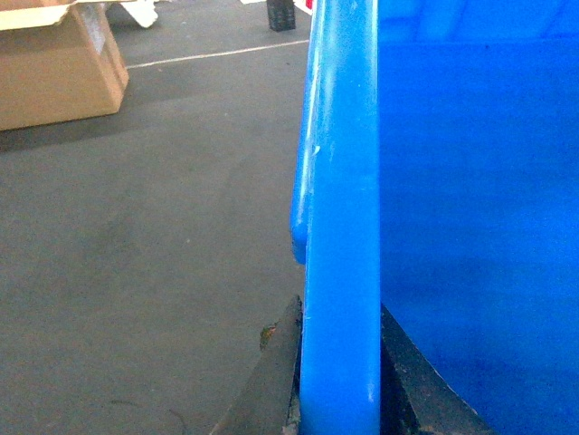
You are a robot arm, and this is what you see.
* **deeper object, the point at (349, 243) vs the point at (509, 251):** The point at (509, 251).
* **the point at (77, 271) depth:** 546 mm.
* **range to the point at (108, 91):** 870 mm.
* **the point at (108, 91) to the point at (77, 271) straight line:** 521 mm.
